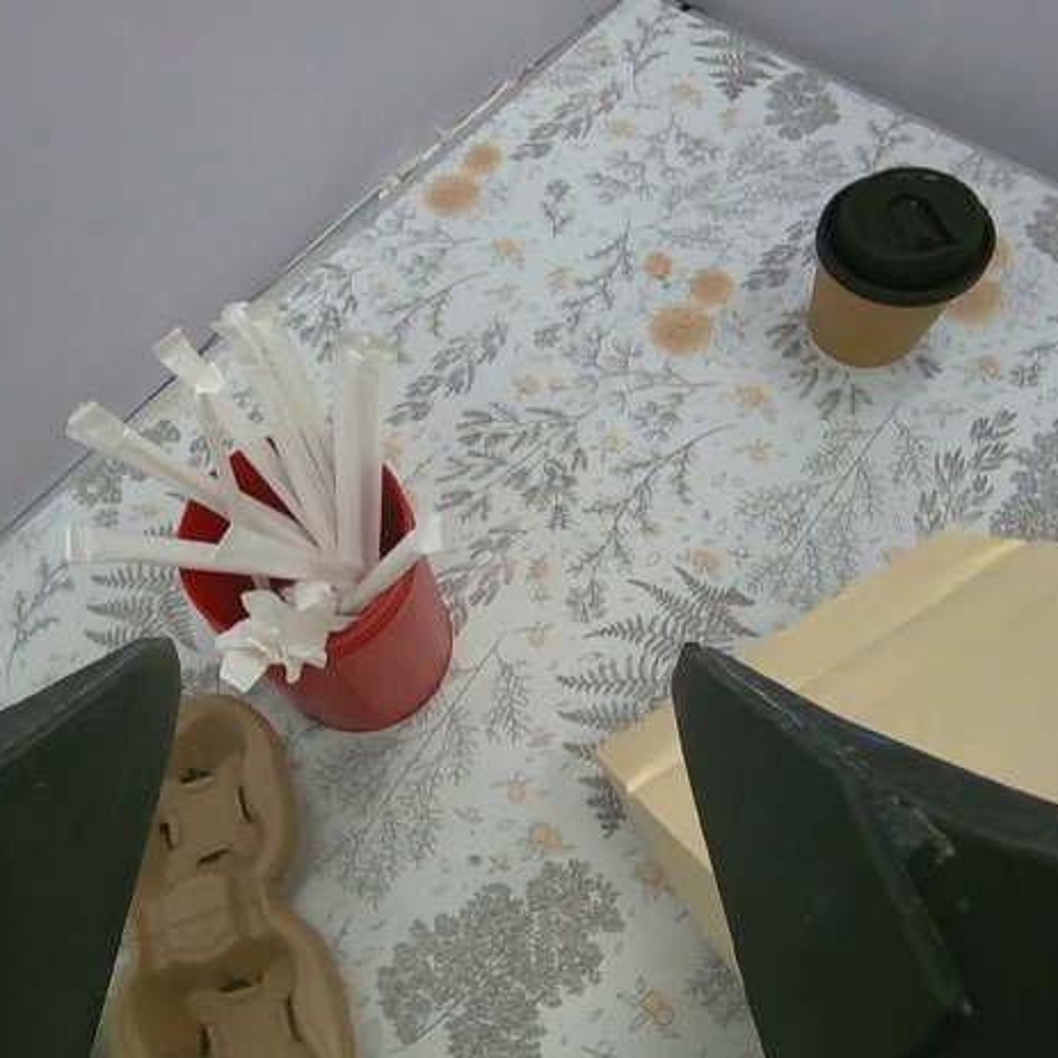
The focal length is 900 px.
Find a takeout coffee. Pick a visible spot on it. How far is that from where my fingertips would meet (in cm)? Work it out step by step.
Where the fingertips would meet: pixel (426, 665), depth ~ 14.9 cm
Takeout coffee: pixel (906, 234), depth ~ 47.1 cm
Forward = object depth - fingertip depth = 47.1 - 14.9 = 32.2 cm
Right of the fingertips ~ 25.1 cm
Down from the fingertips ~ -18.9 cm
Total distance = sqrt(forward**2 + right**2 + down**2) = sqrt(32.2**2 + 25.1**2 + (-18.9)**2) = 45.0 cm
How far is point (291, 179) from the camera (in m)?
0.619
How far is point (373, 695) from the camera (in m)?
0.456
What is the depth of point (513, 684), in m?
0.507
